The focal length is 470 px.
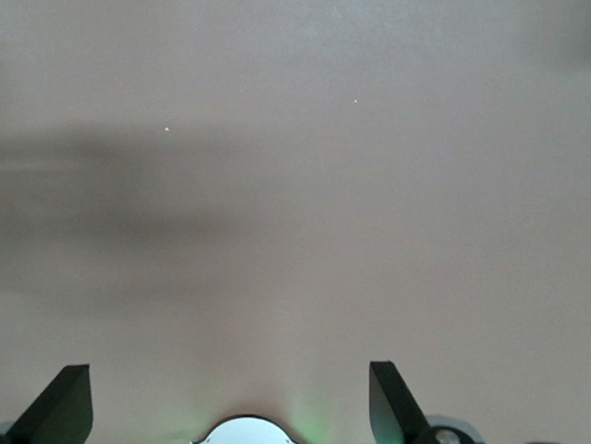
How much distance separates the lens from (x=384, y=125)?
61.3 centimetres

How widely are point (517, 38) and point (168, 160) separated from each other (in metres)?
0.465

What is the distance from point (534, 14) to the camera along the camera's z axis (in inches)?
22.75

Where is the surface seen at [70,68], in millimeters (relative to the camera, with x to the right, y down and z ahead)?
(-287, -194, 571)

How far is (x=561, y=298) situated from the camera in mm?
708

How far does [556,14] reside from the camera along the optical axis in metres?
0.579

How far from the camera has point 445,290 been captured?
27.37 inches

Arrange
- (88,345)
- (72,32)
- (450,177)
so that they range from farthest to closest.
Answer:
(88,345), (450,177), (72,32)

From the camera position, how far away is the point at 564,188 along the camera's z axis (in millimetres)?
653

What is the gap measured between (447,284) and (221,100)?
408 mm

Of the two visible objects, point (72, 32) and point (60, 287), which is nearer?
point (72, 32)

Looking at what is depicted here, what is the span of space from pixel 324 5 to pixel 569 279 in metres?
0.512

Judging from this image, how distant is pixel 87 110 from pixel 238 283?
1.024ft

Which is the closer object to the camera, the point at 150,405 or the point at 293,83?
the point at 293,83

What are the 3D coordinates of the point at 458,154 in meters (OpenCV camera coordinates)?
(0.213, -0.089, 0.630)

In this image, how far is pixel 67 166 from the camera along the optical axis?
0.611 metres

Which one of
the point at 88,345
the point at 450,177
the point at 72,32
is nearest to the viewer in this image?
the point at 72,32

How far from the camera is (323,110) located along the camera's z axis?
60.4 centimetres

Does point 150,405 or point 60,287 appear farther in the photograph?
point 150,405

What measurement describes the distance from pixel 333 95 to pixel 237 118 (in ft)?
0.415

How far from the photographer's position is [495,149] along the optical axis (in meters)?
0.631

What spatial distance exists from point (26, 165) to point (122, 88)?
0.172 metres

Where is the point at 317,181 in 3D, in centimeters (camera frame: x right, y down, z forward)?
(2.8, -5.5, 63.4)
